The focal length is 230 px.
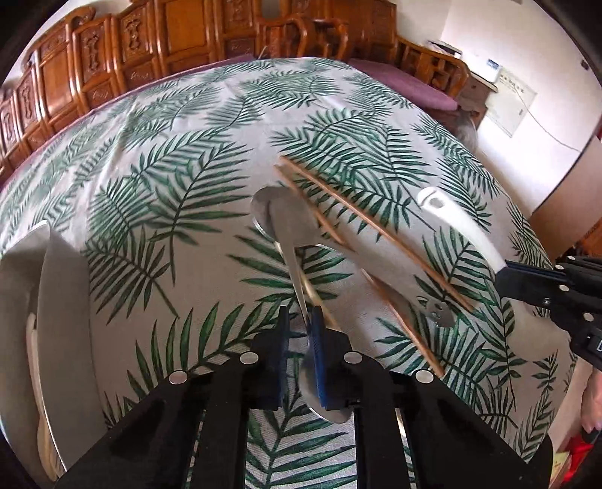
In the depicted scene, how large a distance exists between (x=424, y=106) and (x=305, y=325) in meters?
0.965

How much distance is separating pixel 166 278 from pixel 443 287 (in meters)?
0.197

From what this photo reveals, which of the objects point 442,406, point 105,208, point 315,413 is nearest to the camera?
point 442,406

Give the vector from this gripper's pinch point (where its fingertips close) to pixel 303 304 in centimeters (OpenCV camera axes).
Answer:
(0.2, -0.6, 0.5)

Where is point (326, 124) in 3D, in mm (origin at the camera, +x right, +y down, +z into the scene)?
(31, -155, 241)

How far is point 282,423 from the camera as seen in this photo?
101mm

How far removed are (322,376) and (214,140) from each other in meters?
0.238

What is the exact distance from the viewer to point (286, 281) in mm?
143

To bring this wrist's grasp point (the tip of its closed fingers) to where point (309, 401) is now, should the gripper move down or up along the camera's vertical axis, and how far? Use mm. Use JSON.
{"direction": "down", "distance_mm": 43}

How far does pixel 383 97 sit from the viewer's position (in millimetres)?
322

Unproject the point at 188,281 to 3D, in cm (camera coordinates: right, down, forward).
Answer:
(-7.3, 1.6, 13.7)

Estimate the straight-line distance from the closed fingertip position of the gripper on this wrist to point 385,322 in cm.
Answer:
5.4

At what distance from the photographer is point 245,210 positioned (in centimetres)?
16.7

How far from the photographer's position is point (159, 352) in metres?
0.112

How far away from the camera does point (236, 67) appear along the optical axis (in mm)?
355

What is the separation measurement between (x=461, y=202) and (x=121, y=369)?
32.8 cm

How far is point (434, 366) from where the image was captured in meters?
0.119

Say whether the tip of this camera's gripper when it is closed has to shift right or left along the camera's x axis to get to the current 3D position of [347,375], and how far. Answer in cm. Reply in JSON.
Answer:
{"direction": "right", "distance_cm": 1.7}

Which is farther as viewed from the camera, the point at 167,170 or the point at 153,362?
the point at 167,170

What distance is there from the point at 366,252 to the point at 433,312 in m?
0.063

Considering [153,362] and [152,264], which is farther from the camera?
[152,264]

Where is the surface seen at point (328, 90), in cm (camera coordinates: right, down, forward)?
(4.6, -27.2, 30.6)

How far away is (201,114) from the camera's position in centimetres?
24.3

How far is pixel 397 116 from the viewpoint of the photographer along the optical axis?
28.3cm

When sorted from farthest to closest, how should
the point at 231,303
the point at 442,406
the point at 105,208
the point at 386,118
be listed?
the point at 386,118 > the point at 105,208 > the point at 231,303 > the point at 442,406

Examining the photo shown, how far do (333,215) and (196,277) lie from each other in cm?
10.7

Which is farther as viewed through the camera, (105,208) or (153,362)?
(105,208)
